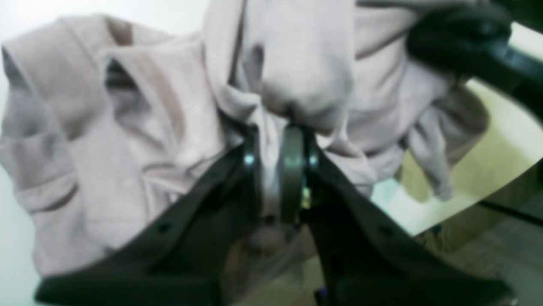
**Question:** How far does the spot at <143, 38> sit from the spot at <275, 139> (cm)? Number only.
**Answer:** 8.3

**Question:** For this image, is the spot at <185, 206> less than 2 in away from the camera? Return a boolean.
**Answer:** false

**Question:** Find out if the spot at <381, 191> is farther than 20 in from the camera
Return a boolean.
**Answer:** false

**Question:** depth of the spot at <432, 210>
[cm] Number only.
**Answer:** 22.1

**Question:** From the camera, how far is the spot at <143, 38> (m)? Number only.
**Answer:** 0.116

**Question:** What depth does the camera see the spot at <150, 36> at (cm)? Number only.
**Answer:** 11.7

